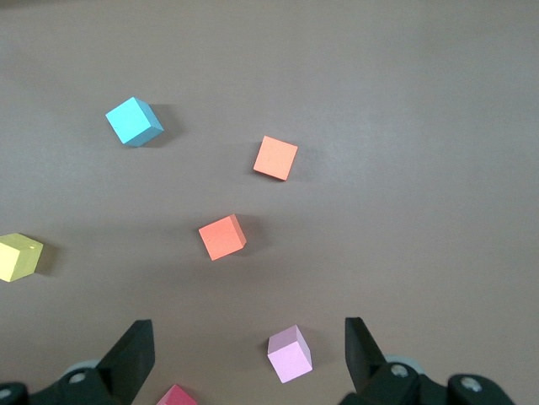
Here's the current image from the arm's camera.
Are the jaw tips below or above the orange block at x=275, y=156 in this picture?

below

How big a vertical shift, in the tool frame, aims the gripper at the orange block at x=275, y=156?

up by 94 mm

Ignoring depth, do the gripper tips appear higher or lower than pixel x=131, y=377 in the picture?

higher

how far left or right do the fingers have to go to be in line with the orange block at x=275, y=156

right by 22 mm

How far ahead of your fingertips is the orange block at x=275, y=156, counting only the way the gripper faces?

roughly 394 mm

